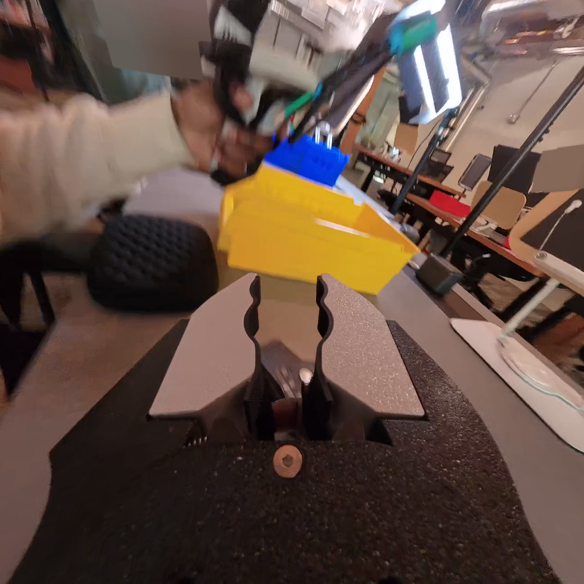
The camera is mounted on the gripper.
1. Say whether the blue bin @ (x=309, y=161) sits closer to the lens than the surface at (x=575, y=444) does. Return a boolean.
false
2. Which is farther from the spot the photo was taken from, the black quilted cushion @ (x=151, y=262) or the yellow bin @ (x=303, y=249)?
the yellow bin
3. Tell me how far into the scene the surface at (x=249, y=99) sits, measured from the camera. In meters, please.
0.203 meters
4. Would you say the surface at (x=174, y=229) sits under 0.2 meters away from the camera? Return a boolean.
false
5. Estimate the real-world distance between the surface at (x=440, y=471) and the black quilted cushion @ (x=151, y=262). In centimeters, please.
29.6 centimeters
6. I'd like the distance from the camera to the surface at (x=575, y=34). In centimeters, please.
281.3 centimeters
